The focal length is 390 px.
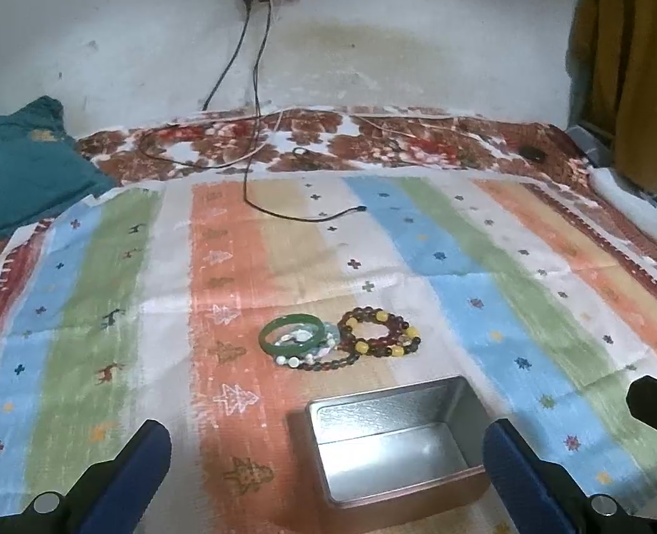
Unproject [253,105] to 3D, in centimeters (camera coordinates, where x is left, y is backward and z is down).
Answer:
(21.5, -104.5, -47.7)

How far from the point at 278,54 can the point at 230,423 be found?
3.294ft

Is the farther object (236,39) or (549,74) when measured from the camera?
(549,74)

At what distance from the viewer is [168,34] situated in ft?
2.825

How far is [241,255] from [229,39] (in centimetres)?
74.0

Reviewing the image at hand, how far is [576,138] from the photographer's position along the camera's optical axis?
1162 millimetres

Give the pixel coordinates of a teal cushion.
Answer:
(9, 168)

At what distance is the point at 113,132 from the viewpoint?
928 millimetres

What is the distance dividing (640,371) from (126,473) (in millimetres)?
594

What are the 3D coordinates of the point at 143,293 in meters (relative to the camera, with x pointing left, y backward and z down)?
(0.239, -0.456, 0.028)

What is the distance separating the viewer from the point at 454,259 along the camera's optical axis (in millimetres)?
579

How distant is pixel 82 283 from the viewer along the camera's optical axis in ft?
1.551

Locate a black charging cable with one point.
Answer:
(261, 209)

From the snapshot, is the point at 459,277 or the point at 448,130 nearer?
the point at 459,277

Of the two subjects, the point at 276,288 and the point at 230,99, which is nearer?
the point at 276,288

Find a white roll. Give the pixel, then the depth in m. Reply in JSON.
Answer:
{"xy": [639, 206], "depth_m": 0.845}

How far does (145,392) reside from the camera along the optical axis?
0.334m

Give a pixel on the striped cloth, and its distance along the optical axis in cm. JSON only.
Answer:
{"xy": [208, 256], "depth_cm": 54.2}

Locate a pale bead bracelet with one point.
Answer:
(295, 361)

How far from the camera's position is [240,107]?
3.404 feet

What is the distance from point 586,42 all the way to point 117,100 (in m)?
1.543

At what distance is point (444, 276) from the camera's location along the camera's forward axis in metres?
0.525
